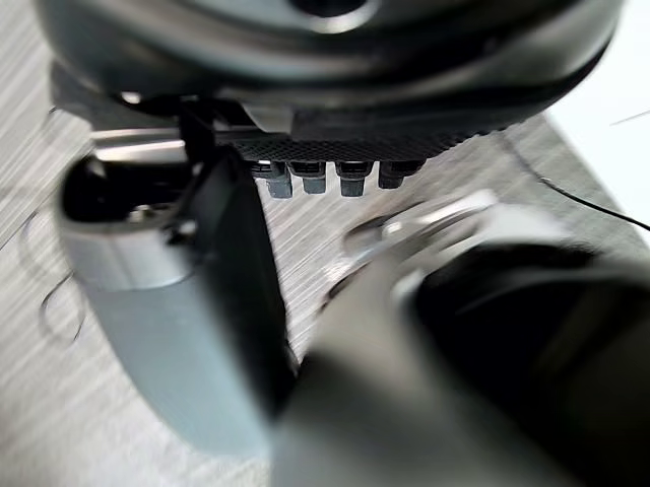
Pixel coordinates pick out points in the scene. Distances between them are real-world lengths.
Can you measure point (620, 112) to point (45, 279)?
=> A straight line from point (620, 112) to point (45, 279) would be 121 cm long.
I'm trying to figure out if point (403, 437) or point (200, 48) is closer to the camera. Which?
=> Between point (200, 48) and point (403, 437), the nearer to the camera turns out to be point (200, 48).
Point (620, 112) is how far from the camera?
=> From the lens, point (620, 112) is about 44 cm away.
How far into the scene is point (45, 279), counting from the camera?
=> Point (45, 279) is at a depth of 77 cm.
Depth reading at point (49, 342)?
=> Measured from the camera, point (49, 342) is 79 cm away.
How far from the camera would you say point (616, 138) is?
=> Looking through the camera, point (616, 138) is about 47 cm away.
